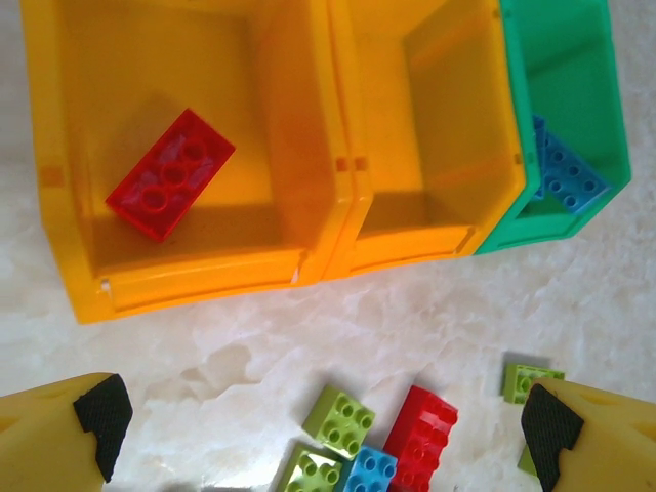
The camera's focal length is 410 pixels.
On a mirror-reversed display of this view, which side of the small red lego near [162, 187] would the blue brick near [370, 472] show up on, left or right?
Left.

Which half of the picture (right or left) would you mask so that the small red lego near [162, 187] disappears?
Left.

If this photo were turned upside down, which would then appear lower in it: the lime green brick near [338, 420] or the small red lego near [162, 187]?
The small red lego.

